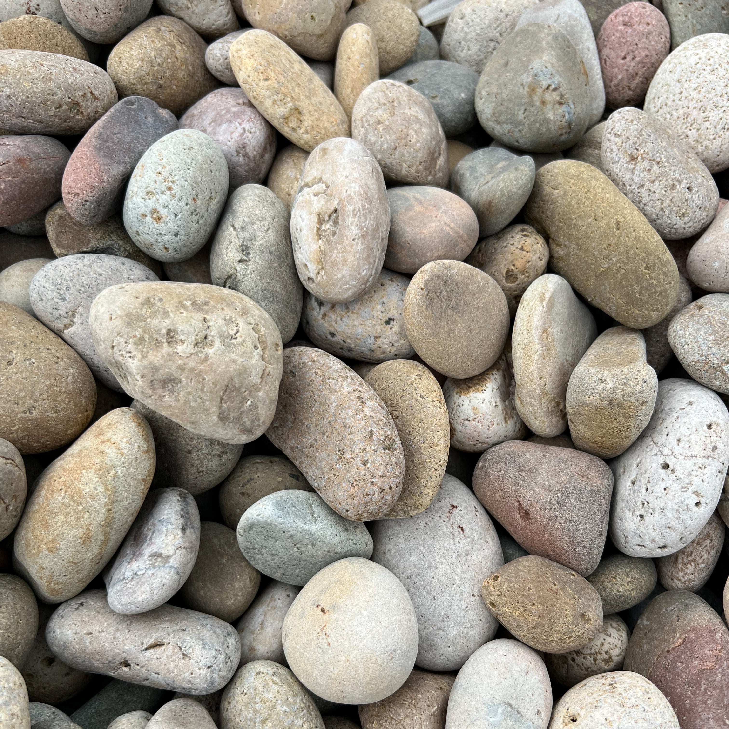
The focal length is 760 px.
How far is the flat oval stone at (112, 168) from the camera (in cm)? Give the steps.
Edges: (154, 101), (71, 216)
Real size ≈ 7.3 cm
Size in pixels = √((154 − 71)² + (216 − 101)²) = 142 px
Depth = focal length × real size / size in pixels = 760 × 7.3 / 142 = 39.1 cm
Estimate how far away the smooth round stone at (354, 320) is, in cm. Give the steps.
Edges: (301, 316), (403, 316)
Real size ≈ 5.6 cm
Size in pixels = 403 − 301 = 102 px
Depth = focal length × real size / size in pixels = 760 × 5.6 / 102 = 41.7 cm
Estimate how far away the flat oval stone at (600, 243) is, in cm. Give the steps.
Edges: (535, 175), (668, 313)
Real size ≈ 10.2 cm
Size in pixels = √((668 − 535)² + (313 − 175)²) = 192 px
Depth = focal length × real size / size in pixels = 760 × 10.2 / 192 = 40.4 cm
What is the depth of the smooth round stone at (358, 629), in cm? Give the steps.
Edges: (351, 556), (351, 704)
Real size ≈ 6.7 cm
Size in pixels = 704 − 556 = 148 px
Depth = focal length × real size / size in pixels = 760 × 6.7 / 148 = 34.4 cm
